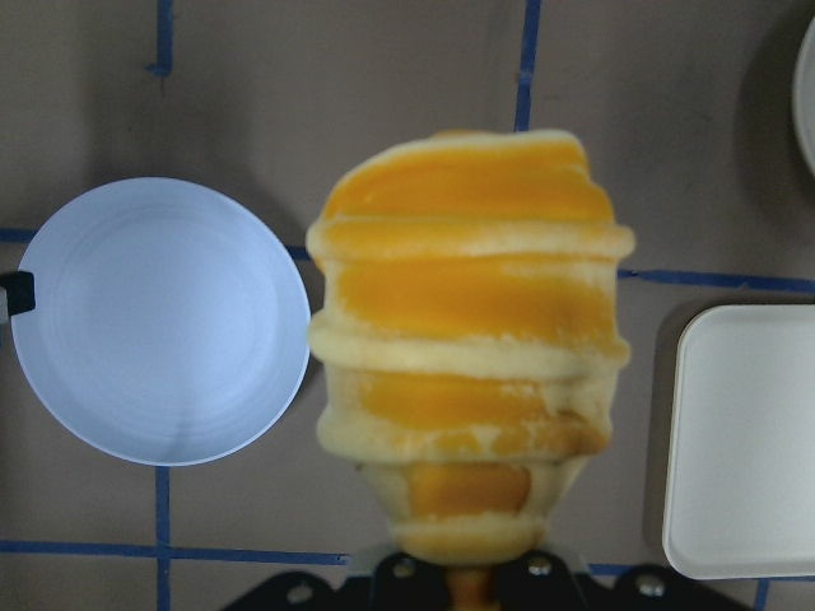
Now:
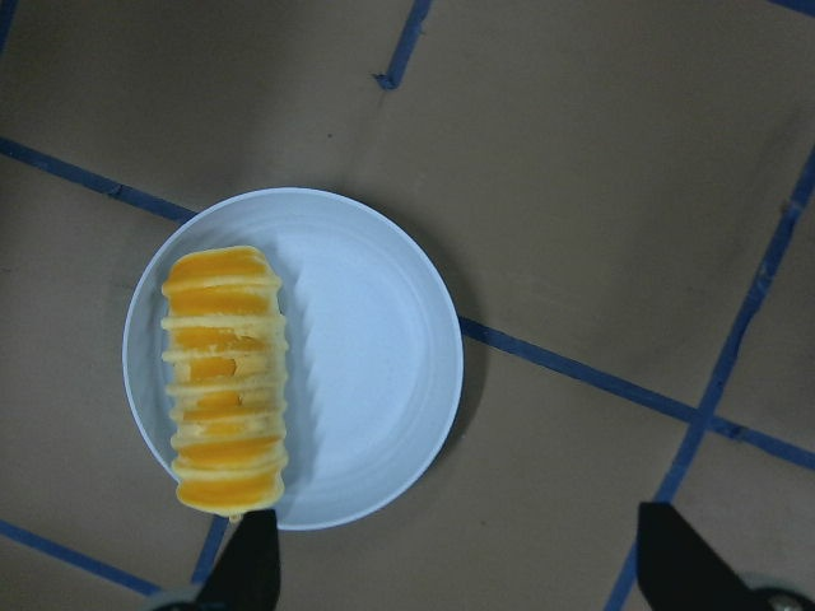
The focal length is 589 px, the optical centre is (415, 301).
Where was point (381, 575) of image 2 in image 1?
[304, 472]
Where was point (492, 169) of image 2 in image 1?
[275, 117]
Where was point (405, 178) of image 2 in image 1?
[206, 147]
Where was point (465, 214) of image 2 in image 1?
[267, 161]
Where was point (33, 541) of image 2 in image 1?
[10, 549]
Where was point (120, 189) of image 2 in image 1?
out of view
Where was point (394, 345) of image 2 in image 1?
[247, 288]
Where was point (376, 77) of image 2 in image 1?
[149, 68]
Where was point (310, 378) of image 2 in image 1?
[188, 337]
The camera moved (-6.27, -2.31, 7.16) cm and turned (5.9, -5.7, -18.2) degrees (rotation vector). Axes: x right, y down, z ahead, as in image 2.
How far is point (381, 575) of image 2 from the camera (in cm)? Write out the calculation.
Match in image 1: (304, 472)
Lens distortion: small
Without the rotation = (304, 472) rotated by (-5.9, 5.7, 18.2) degrees = (302, 500)
Shift in x = 302 - 381 = -79 px
Pixels from centre = 302 - 415 = -113 px
Depth = (focal length × move right - pixels from centre × move ahead) / shift = (589 × (-6.27) - (-113) × 7.16) / (-79) = (-3693.03 - (-809.08)) / (-79) = -2883.95 / (-79) = 36.5 cm
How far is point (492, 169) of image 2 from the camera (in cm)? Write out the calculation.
Match in image 1: (275, 117)
Lens distortion: small
Without the rotation = (275, 117) rotated by (-5.9, 5.7, 18.2) degrees = (390, 159)
Shift in x = 390 - 492 = -102 px
Pixels from centre = 390 - 415 = -25 px
Depth = (focal length × move right - pixels from centre × move ahead) / shift = (589 × (-6.27) - (-25) × 7.16) / (-102) = (-3693.03 - (-179)) / (-102) = -3514.03 / (-102) = 34.5 cm
